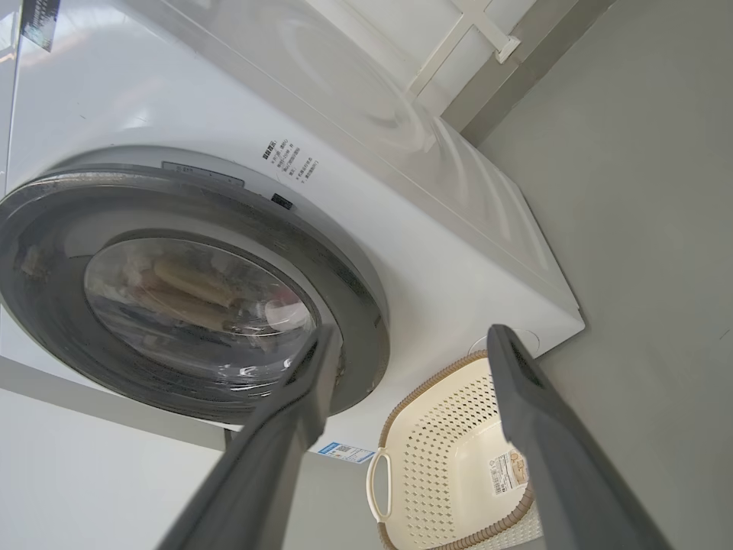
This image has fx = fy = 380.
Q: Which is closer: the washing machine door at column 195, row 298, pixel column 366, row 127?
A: pixel column 366, row 127
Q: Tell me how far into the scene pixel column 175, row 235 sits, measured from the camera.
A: 39.2 centimeters
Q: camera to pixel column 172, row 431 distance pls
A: 159.4 centimeters
